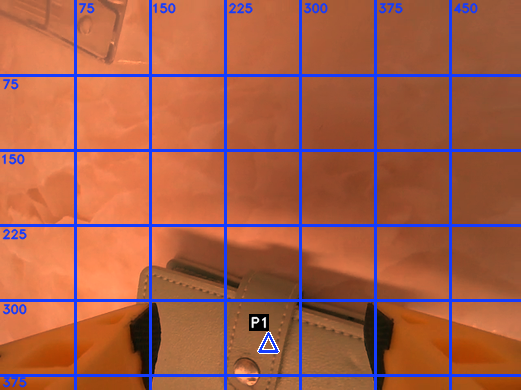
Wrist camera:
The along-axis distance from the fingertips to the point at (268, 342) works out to 1.0 cm.
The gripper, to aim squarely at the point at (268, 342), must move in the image down.
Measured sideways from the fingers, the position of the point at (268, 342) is 0.2 cm to the right.
